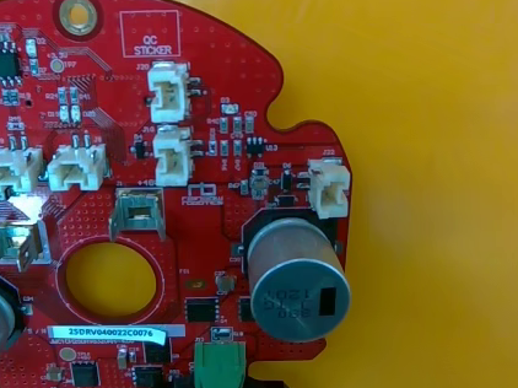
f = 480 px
depth of the circuit board at (172, 135) (m): 0.086
the white connector at (329, 176) observed depth (m): 0.086
